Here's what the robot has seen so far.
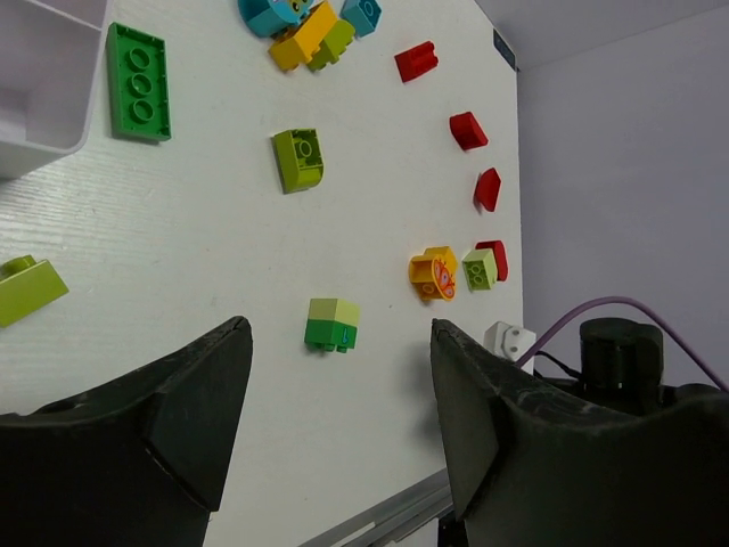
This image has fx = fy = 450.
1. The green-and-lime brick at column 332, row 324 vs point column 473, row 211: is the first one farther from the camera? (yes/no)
no
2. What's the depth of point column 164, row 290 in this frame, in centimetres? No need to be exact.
~29 centimetres
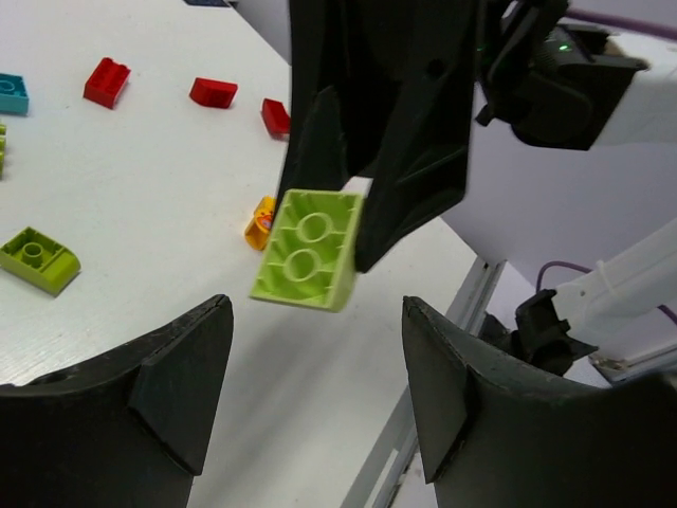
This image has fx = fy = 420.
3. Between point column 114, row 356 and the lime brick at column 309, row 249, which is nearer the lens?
point column 114, row 356
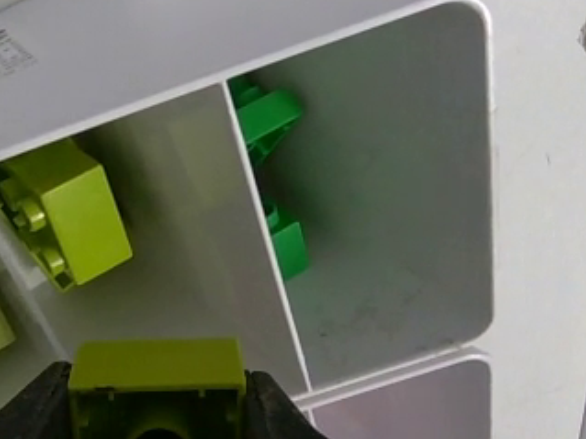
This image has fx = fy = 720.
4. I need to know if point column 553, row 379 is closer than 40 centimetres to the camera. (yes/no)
no
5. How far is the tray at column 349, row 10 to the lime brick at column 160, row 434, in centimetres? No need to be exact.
~9 centimetres
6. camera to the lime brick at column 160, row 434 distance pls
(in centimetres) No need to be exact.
~13 centimetres
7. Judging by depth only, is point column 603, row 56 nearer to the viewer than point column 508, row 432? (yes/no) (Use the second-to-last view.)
no
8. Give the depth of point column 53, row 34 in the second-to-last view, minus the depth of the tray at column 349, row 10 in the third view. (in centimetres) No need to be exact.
35 centimetres
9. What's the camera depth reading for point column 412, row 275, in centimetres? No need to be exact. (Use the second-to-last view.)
~62 centimetres
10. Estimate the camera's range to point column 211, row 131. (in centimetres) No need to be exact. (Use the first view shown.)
~32 centimetres
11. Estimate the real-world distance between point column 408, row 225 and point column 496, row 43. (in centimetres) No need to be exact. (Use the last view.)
~20 centimetres
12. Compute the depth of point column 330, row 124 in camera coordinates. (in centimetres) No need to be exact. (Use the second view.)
~19 centimetres
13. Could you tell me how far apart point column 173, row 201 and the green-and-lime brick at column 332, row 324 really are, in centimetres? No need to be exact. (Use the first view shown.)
~16 centimetres
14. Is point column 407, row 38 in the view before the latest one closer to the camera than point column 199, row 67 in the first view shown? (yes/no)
yes
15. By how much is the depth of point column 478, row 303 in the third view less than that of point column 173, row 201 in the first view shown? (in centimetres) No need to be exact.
10 centimetres
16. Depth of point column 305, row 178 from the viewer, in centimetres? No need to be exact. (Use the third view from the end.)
~37 centimetres
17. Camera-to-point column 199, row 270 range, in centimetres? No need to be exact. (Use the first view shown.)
~31 centimetres
